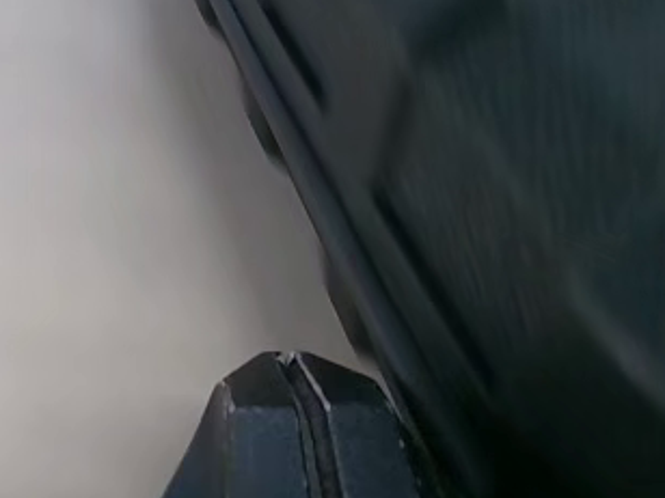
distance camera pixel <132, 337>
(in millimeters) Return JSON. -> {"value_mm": 121}
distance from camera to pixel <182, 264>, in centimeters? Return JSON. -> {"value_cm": 13.1}
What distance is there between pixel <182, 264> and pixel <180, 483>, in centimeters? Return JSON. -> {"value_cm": 6.7}
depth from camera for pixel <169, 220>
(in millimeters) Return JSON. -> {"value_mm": 137}
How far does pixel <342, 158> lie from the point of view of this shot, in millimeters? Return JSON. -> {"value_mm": 94}
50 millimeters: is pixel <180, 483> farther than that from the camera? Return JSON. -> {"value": true}
